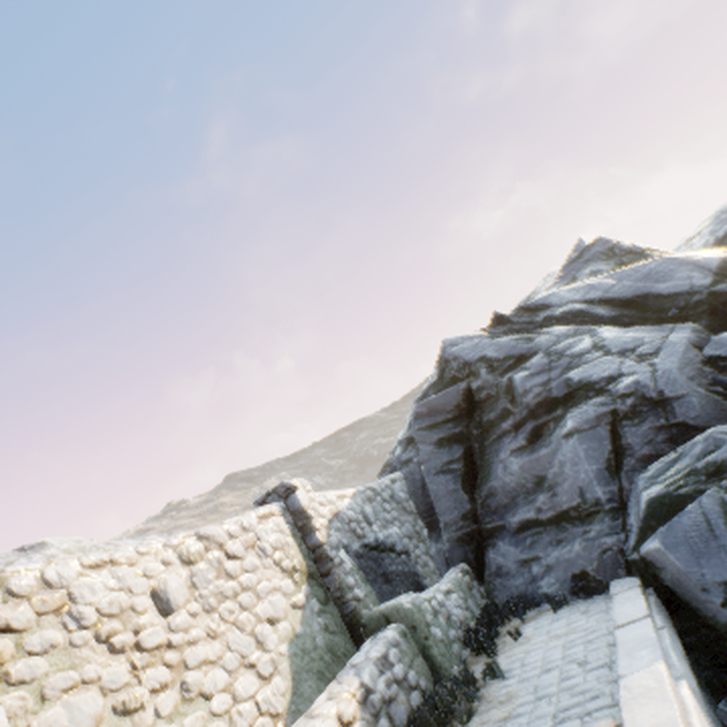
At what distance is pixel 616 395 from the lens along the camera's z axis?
9642 mm

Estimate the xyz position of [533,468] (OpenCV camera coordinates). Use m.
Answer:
(2.53, 1.69, 10.68)

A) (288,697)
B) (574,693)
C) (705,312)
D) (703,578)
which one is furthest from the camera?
(705,312)

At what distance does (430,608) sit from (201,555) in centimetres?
379

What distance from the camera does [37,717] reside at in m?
3.93

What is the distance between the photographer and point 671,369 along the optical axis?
30.7 ft

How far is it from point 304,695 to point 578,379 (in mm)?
6047

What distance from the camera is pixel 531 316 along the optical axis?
12883 mm

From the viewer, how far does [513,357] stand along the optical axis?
11.8 metres

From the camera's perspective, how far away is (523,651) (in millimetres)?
8256

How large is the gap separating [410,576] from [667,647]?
484 cm

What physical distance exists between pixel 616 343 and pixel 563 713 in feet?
20.2

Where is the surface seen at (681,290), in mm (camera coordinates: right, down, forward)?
(4784, -1076, 11206)

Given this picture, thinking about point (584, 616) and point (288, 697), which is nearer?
point (288, 697)

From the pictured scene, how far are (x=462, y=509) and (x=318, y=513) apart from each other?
385 centimetres

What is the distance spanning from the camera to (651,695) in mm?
5028

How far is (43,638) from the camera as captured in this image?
14.1 feet

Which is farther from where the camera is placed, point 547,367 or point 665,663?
point 547,367

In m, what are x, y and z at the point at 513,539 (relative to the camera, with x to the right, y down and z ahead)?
(2.37, 2.99, 11.29)

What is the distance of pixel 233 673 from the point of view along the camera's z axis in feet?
19.6

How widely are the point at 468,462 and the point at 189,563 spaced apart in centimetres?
711

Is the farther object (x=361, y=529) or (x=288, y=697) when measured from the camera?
(x=361, y=529)

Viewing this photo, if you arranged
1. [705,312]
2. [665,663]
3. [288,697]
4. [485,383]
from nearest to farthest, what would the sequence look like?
[665,663], [288,697], [705,312], [485,383]
